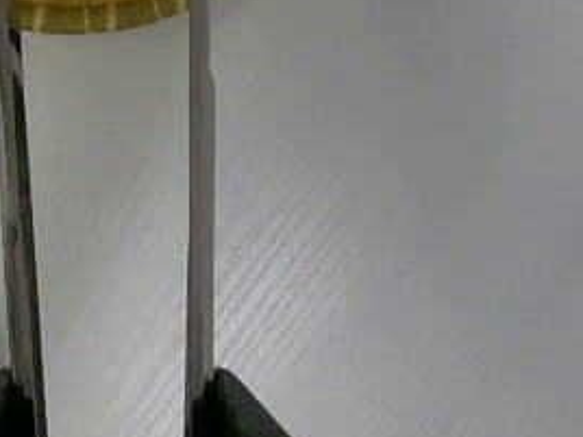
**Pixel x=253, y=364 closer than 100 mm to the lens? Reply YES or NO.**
NO.

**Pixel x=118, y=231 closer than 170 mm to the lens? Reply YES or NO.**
NO.

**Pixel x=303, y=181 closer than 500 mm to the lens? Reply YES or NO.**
YES.

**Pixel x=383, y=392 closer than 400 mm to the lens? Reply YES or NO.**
YES.

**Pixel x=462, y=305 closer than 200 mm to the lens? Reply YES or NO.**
NO.

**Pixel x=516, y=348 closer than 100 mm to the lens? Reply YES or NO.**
NO.

